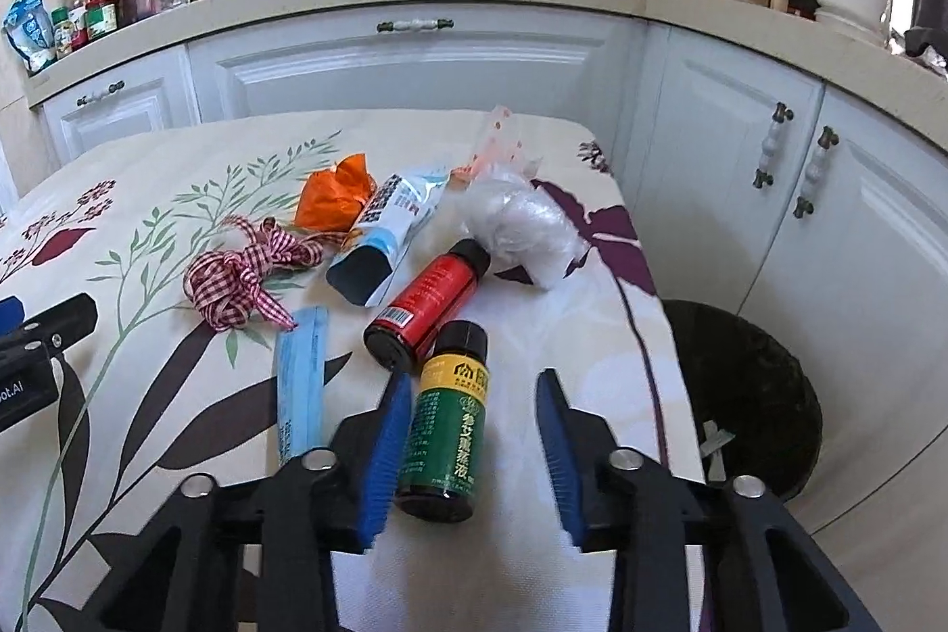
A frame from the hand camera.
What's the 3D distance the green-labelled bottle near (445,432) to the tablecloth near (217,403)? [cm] 9.7 cm or so.
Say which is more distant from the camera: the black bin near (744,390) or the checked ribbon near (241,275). The black bin, it's more distant.
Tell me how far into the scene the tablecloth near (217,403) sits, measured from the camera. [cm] Looks like 13.7 cm.
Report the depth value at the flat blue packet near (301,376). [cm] Roughly 13.6 cm.
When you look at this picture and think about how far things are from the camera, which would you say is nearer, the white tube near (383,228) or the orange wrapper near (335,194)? I'd say the white tube.
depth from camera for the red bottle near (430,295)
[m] The camera is 0.160 m from the red bottle near (430,295).
